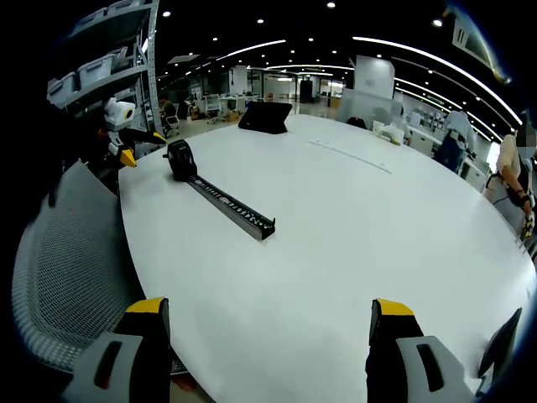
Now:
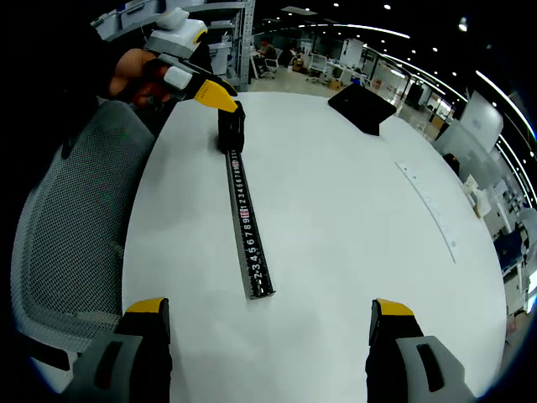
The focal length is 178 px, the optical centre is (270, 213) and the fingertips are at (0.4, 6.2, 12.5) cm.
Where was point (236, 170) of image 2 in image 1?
[201, 184]
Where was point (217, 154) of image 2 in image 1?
[179, 184]
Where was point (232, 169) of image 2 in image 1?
[197, 185]
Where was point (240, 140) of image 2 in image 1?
[193, 168]
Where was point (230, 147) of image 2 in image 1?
[187, 174]
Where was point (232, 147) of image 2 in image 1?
[188, 175]
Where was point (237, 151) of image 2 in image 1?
[194, 175]
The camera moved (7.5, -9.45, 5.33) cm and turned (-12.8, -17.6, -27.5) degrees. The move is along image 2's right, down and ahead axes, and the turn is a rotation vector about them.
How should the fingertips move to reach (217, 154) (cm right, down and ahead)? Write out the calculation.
Match in image 1: (179, 184)
Lens distortion: too large to triangulate
Depth ≈ 30.2 cm
Right of the camera ≈ -9.6 cm
Down from the camera ≈ -10.7 cm
Offset = (right, down, depth) - fingertips = (-9.6, -10.7, 30.2) - (0.4, 6.2, 12.5) = (-10.0, -16.9, 17.7) cm
Would closing now pinch that exact spot? no
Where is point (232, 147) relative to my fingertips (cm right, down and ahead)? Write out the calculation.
Match in image 1: (188, 175)
Lens distortion: small
Corrected for the turn = (188, 175) rotated by (12.8, 17.6, 27.5) degrees = (277, 114)
Disparity in x = 277 - 232 = 45 px
Pixels from centre = 277 - 270 = 7 px
Depth = (focal length · move right - pixels from centre · move ahead) / disparity = (178 · 7.5 - 7 · 5.33) / 45 = (1335 - 37.31) / 45 = 1297.69 / 45 = 28.8 cm
Right of the camera ≈ -6.7 cm
Down from the camera ≈ -11.5 cm
Offset = (right, down, depth) - fingertips = (-6.7, -11.5, 28.8) - (0.4, 6.2, 12.5) = (-7.1, -17.7, 16.3) cm
Would closing now pinch that exact spot? no
